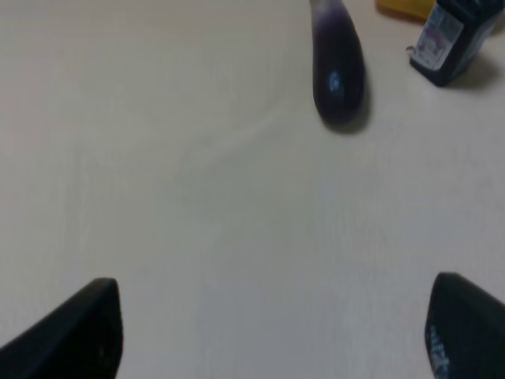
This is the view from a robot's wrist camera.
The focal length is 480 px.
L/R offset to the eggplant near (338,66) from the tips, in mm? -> 57 millimetres to the right
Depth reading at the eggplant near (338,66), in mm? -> About 348 millimetres
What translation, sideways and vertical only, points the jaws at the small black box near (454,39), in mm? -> 140 millimetres to the right, 41 millimetres up
